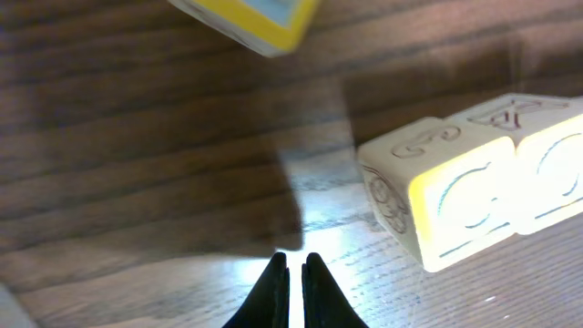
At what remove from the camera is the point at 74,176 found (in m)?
0.081

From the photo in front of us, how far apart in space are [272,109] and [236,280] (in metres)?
0.060

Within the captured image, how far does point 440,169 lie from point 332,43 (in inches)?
1.79

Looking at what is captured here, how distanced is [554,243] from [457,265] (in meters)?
0.050

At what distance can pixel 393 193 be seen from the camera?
79mm

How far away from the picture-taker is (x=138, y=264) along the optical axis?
9.3 cm

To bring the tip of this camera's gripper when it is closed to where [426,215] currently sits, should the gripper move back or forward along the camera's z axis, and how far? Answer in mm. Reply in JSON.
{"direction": "back", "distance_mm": 24}

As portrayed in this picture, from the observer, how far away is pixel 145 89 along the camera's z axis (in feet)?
0.256

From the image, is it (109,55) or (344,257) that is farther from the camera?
(344,257)

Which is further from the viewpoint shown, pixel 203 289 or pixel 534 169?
pixel 203 289

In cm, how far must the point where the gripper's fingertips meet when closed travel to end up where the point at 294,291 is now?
1.9

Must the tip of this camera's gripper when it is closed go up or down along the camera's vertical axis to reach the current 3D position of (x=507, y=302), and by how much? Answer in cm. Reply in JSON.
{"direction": "down", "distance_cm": 3.1}

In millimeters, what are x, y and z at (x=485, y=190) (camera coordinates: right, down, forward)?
(48, 7, 74)

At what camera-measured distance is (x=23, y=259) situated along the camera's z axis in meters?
0.085

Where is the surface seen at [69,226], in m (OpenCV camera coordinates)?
(-0.065, 0.018, 0.085)

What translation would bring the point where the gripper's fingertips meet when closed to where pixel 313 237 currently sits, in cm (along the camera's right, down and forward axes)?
(0.8, -0.8, 0.8)

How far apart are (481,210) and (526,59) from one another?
0.062 meters

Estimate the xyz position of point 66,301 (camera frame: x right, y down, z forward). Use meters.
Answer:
(-0.071, 0.043, 0.091)

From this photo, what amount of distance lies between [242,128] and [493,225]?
2.89 inches

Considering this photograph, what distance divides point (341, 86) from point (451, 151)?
1.41 inches

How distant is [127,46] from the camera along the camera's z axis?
7.4cm

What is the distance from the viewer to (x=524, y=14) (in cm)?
9.5

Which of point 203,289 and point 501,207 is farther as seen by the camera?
point 203,289

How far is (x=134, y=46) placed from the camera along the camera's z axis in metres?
0.075

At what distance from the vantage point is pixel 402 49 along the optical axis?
0.090 m
